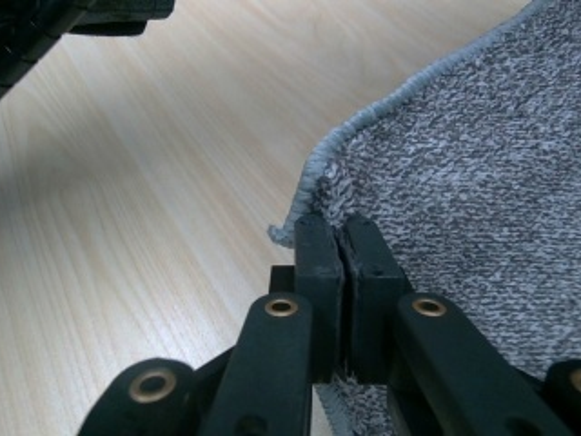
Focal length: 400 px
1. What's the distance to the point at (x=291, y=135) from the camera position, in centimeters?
Its depth is about 20.3 centimeters.
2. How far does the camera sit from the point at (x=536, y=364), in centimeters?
It's 12.4 centimeters away.
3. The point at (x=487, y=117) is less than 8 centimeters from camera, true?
No.
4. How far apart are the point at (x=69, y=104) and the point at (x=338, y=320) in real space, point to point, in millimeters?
About 221 millimeters, straight-line.
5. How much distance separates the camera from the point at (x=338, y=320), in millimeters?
Somewhere near 80 millimeters.
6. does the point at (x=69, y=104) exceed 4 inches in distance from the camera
Yes.
